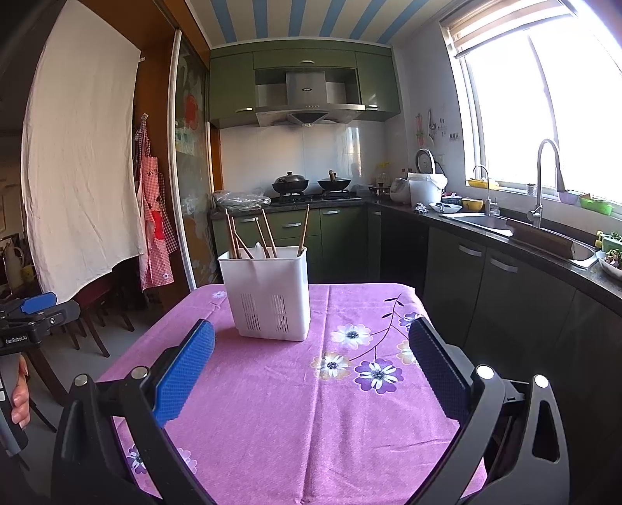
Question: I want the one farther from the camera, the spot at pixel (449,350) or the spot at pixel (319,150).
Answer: the spot at pixel (319,150)

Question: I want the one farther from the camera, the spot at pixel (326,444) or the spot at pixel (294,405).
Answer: the spot at pixel (294,405)

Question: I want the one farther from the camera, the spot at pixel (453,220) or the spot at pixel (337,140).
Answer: the spot at pixel (337,140)

